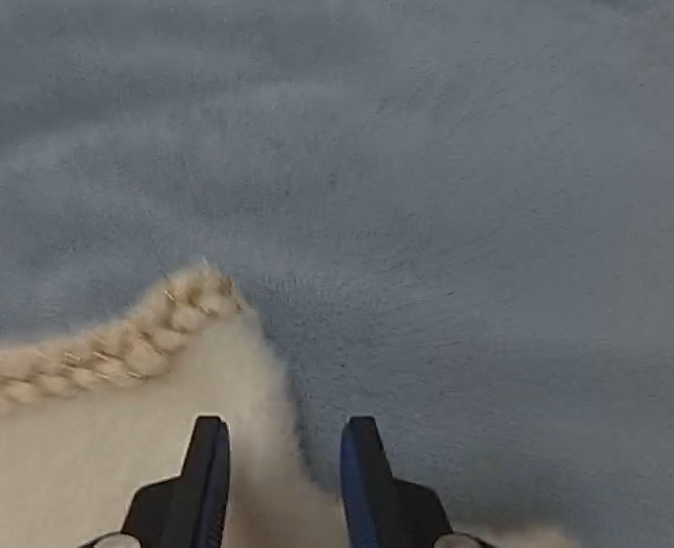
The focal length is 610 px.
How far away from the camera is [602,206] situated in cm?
19.1

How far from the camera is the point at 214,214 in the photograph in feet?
0.638

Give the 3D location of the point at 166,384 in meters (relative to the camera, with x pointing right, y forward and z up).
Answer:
(-0.043, 0.146, -0.028)

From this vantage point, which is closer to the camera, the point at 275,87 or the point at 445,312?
the point at 445,312

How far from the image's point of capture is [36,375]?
145 millimetres

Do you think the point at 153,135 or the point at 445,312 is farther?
the point at 153,135

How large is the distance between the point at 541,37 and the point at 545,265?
0.425ft

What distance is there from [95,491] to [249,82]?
171mm

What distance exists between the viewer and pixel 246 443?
0.137 metres

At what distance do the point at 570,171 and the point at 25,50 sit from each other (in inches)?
10.32

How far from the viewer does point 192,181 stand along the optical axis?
204 mm

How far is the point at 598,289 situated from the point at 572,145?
63 millimetres

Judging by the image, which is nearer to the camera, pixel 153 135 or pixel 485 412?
pixel 485 412

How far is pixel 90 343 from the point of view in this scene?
15.0cm

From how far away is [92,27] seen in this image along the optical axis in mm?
272

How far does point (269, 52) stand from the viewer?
0.819 feet

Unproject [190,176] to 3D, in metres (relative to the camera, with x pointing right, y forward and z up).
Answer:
(-0.051, 0.206, 0.034)

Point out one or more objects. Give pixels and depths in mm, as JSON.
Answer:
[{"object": "bed", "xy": [381, 92], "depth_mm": 230}]
